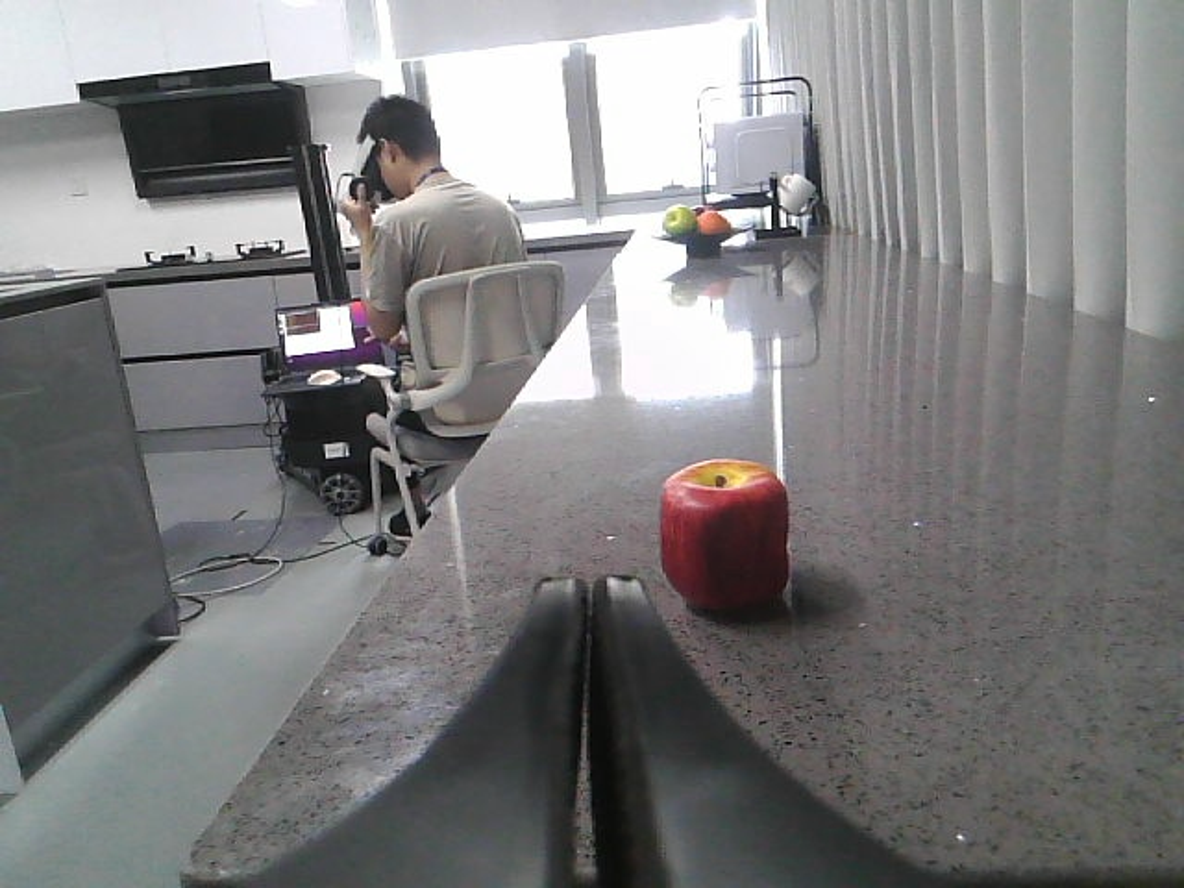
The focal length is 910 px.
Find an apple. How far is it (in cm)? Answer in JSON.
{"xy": [724, 537], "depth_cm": 42.0}
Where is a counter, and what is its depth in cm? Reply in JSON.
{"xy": [962, 629], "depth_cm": 41.1}
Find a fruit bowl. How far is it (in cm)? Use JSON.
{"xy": [698, 224], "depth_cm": 230.0}
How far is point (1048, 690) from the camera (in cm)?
36.0
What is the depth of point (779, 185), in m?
2.604
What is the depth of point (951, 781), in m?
0.313
